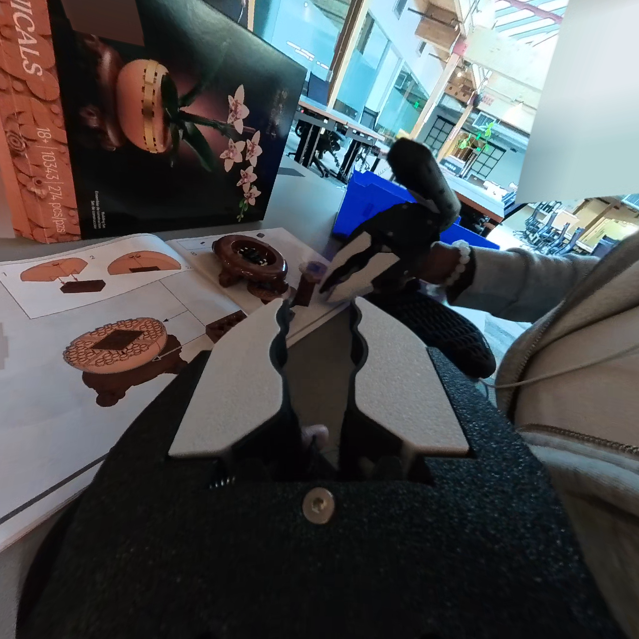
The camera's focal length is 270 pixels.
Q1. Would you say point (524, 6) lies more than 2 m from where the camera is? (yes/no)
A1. yes

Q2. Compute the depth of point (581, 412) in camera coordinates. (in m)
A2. 0.186 m

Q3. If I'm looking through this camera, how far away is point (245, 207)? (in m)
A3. 0.371 m

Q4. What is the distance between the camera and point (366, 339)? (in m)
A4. 0.098 m

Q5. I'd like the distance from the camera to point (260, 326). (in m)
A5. 0.106 m

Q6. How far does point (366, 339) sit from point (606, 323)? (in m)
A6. 0.252 m

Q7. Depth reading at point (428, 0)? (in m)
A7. 4.710 m

